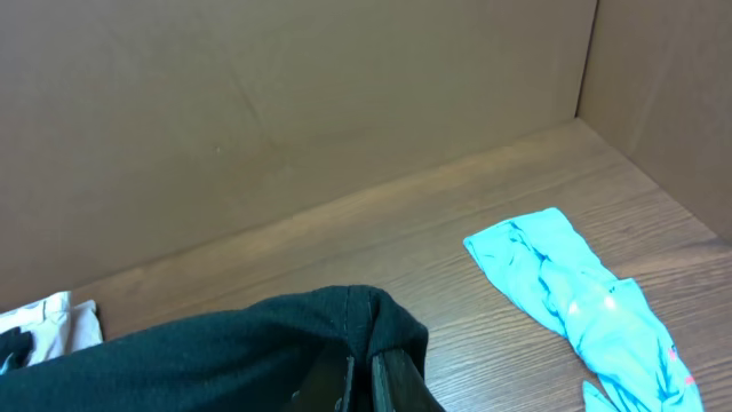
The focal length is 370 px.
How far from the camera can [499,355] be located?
569mm

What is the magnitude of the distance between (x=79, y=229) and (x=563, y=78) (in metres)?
1.083

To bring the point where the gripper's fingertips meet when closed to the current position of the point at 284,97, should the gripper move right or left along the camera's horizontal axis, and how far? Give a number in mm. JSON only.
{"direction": "left", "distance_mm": 143}

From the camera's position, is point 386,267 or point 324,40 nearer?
point 324,40

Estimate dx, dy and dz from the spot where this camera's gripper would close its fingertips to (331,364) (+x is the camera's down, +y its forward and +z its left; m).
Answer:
(-0.005, -0.027, 0.006)

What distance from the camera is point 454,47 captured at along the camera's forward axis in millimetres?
679

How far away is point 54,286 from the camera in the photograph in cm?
90.5

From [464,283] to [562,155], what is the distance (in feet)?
1.233

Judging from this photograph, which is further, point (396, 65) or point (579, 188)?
point (579, 188)

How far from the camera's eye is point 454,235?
0.734m

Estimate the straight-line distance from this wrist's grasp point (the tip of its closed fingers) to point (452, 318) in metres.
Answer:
0.574

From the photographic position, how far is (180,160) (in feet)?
2.375

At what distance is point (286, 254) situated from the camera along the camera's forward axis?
0.815m

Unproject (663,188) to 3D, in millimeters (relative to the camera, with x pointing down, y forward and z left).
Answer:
(-30, 676, -555)

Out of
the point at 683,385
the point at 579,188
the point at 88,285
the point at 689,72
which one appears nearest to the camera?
the point at 683,385

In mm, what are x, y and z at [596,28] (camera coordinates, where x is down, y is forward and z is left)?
(-339, 706, -449)

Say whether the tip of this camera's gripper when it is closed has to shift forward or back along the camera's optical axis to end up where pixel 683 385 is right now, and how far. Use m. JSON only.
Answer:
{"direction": "forward", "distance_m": 0.374}

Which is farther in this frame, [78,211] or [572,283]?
[78,211]

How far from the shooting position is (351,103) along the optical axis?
71.7 cm

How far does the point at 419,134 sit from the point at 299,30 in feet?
1.085

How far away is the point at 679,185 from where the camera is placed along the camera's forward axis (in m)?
0.640

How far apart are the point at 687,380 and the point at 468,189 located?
46.0 centimetres

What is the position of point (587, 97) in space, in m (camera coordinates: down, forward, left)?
(-0.233, 0.806, -0.492)

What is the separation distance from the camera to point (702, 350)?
50.5cm

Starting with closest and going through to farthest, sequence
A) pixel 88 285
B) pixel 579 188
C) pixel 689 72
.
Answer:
pixel 689 72 → pixel 579 188 → pixel 88 285

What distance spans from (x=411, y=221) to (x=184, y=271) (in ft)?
1.756

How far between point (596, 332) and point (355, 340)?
1.890 feet
